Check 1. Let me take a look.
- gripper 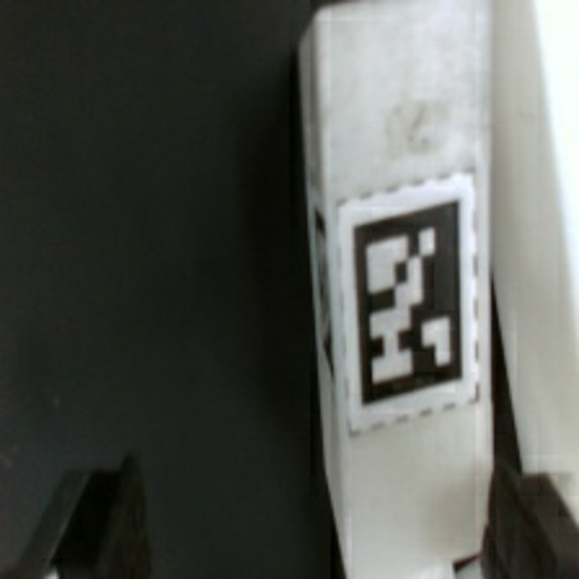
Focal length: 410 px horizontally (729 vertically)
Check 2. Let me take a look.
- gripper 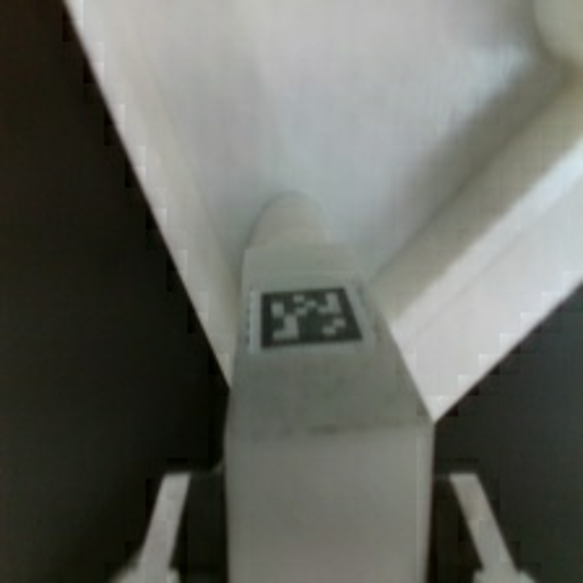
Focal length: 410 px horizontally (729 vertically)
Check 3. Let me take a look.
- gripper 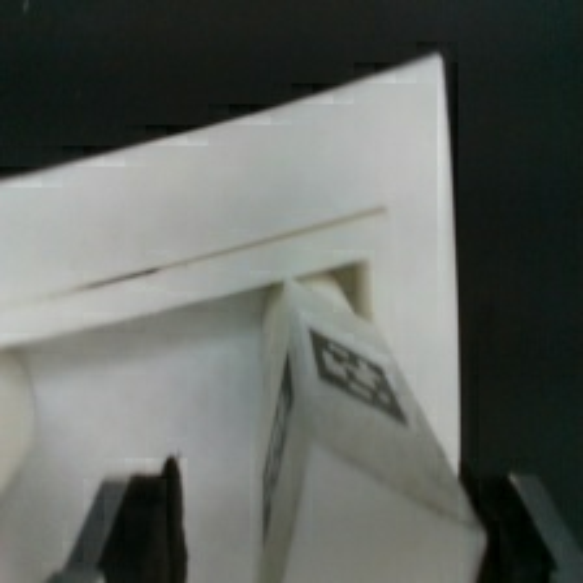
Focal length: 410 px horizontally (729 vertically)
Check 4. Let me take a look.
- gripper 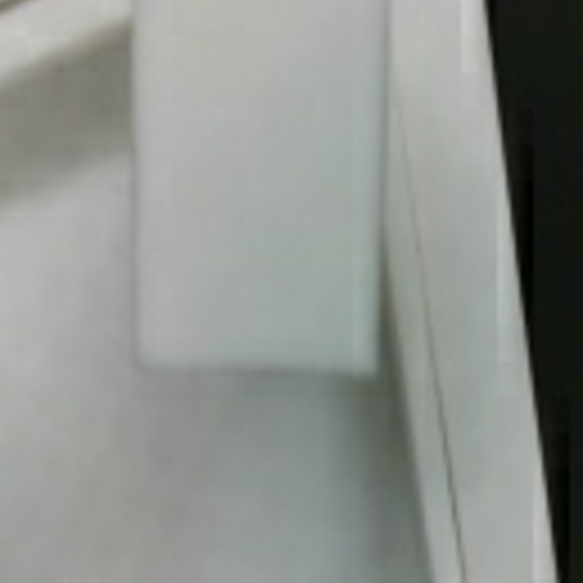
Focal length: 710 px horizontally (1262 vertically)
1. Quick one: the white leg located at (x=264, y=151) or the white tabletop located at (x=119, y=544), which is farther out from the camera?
the white tabletop
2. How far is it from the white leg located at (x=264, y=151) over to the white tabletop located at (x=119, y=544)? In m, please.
0.116 meters
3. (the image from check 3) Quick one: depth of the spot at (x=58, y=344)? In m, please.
0.149 meters
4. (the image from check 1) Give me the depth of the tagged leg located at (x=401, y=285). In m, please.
0.078 meters
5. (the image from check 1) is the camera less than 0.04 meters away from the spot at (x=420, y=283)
no
